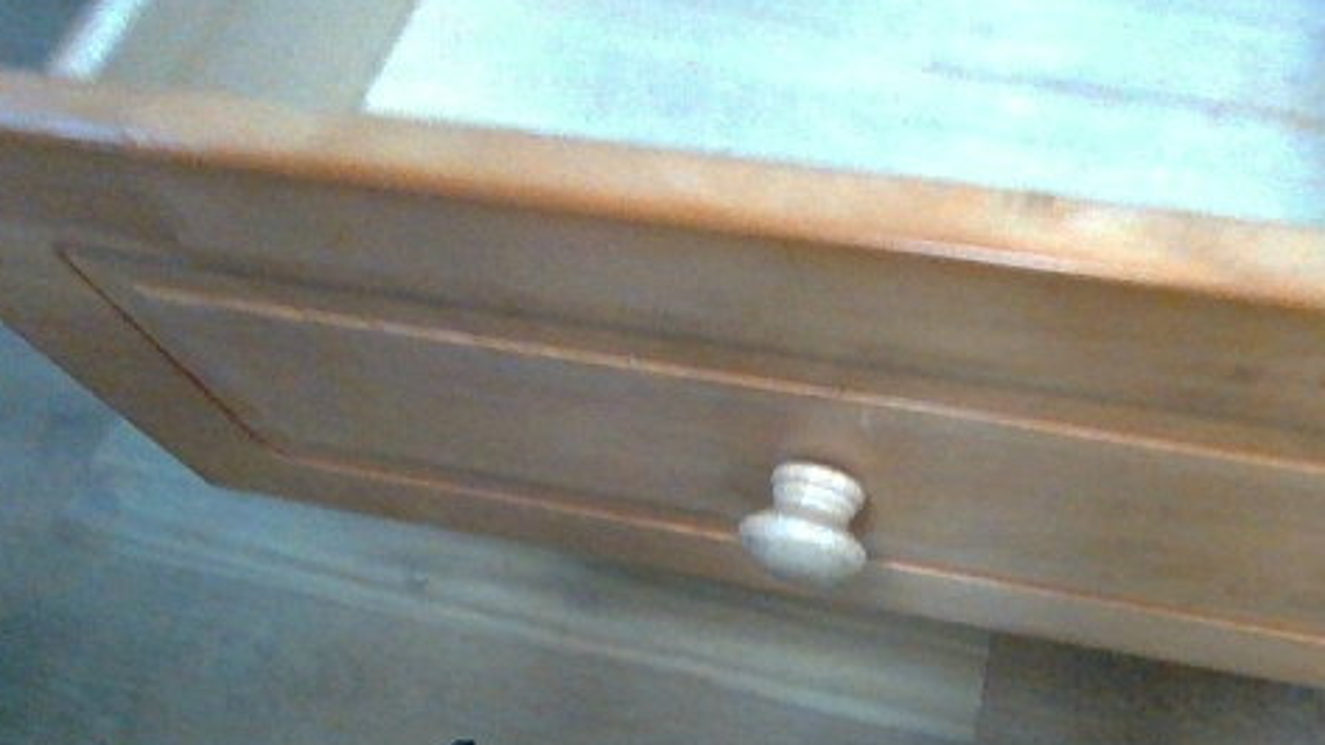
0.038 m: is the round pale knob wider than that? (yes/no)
No
